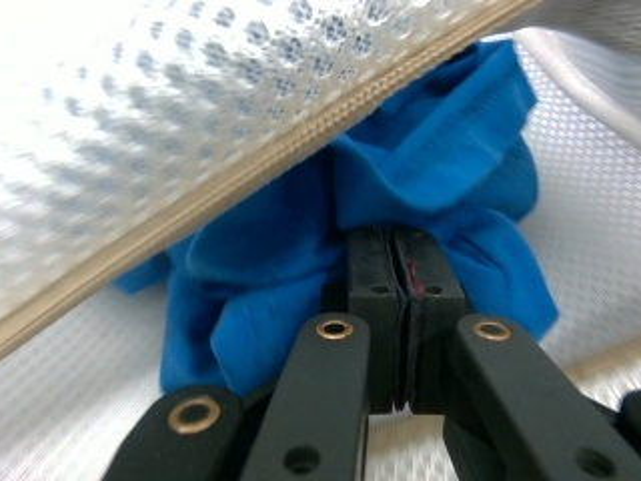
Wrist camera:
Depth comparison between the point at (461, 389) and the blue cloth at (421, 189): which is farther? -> blue cloth at (421, 189)
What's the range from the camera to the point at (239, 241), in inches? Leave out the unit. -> 3.7
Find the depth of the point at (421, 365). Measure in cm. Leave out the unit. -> 8.1
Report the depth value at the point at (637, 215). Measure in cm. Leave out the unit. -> 17.1
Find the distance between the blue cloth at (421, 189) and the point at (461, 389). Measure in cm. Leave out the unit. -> 4.9
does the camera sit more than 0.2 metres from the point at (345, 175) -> nope
